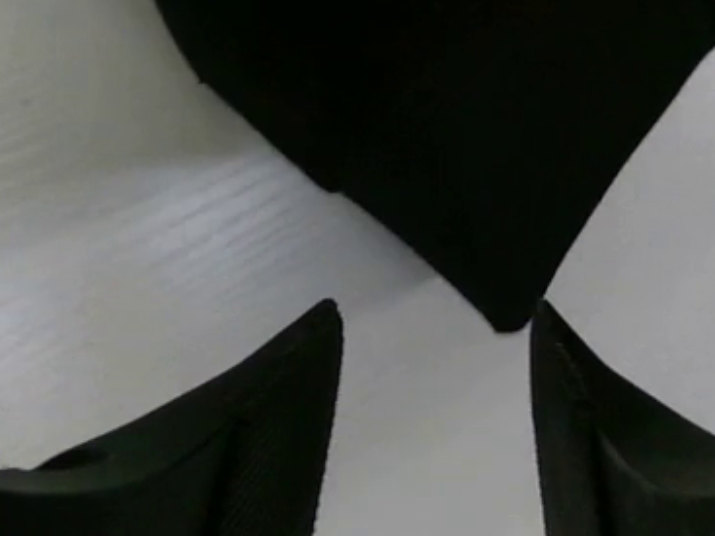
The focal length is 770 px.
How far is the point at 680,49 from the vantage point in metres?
0.202

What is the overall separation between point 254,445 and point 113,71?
0.103m

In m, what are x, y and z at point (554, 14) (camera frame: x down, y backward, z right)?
(-0.063, -0.183, 0.049)

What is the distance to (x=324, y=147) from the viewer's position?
181 mm

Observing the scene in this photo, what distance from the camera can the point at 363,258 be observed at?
205 millimetres

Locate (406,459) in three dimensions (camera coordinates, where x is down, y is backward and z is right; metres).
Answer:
(0.061, -0.248, 0.016)

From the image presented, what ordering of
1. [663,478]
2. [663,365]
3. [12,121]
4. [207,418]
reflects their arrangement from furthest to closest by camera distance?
[663,365]
[12,121]
[207,418]
[663,478]

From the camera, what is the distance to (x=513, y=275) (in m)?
0.220

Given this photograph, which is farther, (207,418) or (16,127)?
(16,127)

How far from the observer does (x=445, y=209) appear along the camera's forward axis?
0.200m

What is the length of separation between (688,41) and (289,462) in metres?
0.168

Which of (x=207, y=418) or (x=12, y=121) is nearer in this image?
(x=207, y=418)

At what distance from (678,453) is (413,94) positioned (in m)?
0.125

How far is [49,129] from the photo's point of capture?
0.163 metres

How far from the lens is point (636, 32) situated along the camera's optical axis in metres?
0.194

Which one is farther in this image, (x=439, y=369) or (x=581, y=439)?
(x=439, y=369)

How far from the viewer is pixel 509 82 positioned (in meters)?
0.188

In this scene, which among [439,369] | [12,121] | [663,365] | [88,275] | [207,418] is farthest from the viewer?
[663,365]

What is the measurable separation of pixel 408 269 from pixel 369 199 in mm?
29

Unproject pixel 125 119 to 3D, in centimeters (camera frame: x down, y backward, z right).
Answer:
(-3.1, -16.7, -4.8)

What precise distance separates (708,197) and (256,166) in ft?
0.491

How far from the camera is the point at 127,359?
0.642ft
